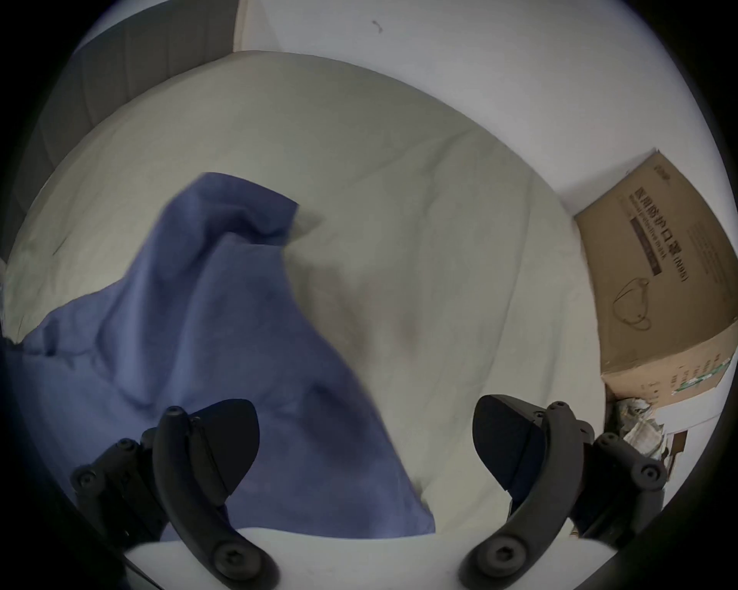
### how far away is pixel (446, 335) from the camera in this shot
162 mm

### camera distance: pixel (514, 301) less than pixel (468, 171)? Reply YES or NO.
YES

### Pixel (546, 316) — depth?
224 mm

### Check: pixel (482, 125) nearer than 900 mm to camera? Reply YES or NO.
YES

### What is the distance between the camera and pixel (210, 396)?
147 mm

